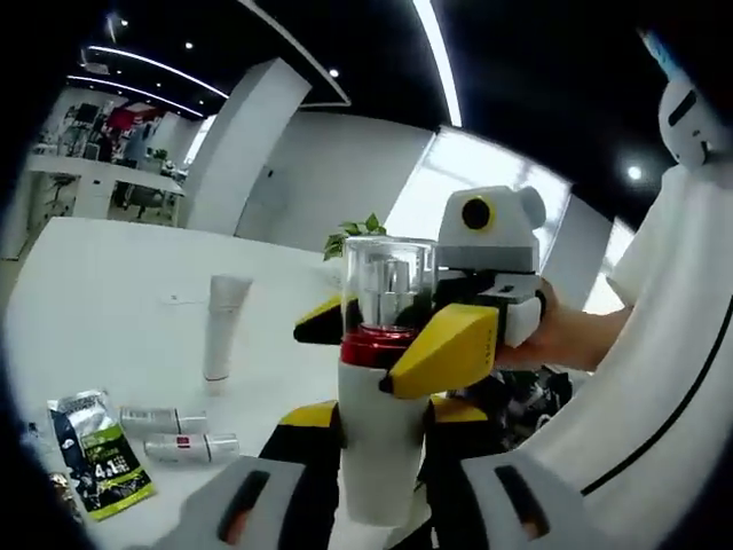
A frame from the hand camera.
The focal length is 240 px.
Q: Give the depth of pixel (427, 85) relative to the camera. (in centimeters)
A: about 189.8 centimeters
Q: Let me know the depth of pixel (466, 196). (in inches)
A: about 6.4 inches
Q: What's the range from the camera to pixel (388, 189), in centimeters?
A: about 257.2 centimeters
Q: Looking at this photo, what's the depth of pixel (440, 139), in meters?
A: about 2.391 meters
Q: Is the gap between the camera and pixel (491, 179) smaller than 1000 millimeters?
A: no
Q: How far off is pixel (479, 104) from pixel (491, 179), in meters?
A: about 0.872 meters
